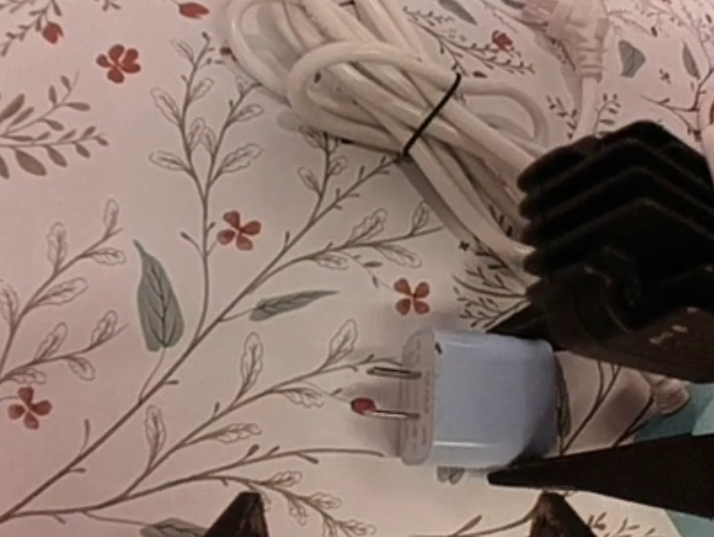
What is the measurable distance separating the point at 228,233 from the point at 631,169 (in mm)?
141

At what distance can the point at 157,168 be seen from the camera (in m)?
0.19

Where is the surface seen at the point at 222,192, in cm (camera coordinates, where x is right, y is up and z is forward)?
(-4.5, 2.5, 19.9)

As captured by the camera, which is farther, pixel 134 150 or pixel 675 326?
pixel 134 150

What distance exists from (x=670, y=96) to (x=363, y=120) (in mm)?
198

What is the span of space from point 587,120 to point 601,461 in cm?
17.0

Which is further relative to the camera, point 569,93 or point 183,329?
point 569,93

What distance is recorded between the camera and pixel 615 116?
0.909 feet

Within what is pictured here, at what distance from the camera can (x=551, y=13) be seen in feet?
0.87

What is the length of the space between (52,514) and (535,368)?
0.491 ft

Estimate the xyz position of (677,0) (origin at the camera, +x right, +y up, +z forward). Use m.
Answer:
(0.222, 0.182, 0.349)

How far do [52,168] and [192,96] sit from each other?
57mm

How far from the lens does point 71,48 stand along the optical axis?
19.9 centimetres

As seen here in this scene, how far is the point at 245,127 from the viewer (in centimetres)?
21.0

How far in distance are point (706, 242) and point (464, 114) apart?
136 mm

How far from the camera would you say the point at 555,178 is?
8.8 centimetres

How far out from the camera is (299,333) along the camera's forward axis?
19.1 cm

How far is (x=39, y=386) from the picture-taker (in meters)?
0.16

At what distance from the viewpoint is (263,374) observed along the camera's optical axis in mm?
183

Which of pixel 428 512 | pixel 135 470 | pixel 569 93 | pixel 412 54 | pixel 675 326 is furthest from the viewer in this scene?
pixel 569 93

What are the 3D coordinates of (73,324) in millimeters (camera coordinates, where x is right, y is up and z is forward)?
(-85, -18, 169)

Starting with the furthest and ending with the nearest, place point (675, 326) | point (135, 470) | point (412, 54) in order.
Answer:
point (412, 54), point (135, 470), point (675, 326)

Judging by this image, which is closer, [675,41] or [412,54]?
[412,54]
